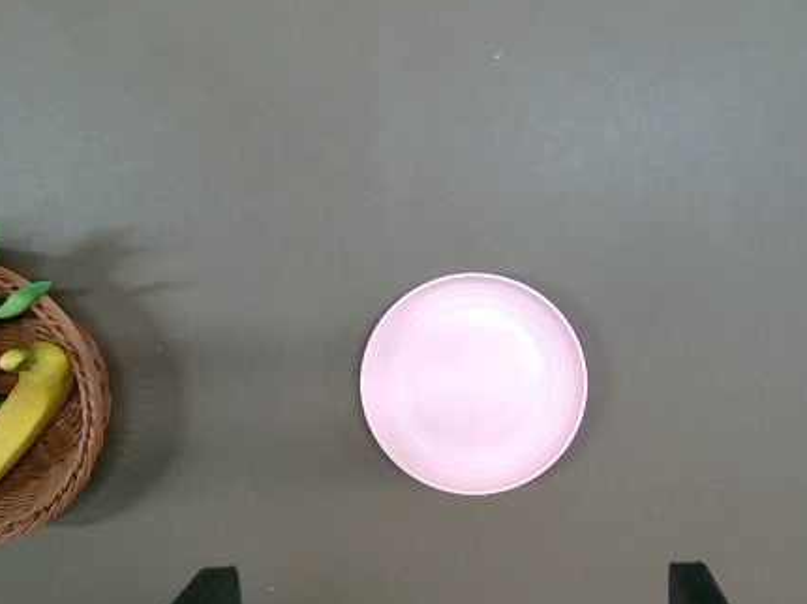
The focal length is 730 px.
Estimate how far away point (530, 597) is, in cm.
68.6
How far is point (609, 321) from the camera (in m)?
0.652
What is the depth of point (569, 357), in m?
0.641
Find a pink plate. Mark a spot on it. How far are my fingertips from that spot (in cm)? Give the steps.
Where the fingertips would meet: at (455, 578), depth ≈ 16.4 cm
Pink plate: at (473, 383), depth ≈ 64.9 cm
Ahead = object depth − fingertip depth = 64.9 − 16.4 = 48.5 cm
Right of the fingertips ≈ -1.6 cm
Down from the fingertips ≈ 0.2 cm
Total distance = √(ahead² + right² + down²) = √(48.5² + (-1.6)² + 0.2²) = 48.5 cm
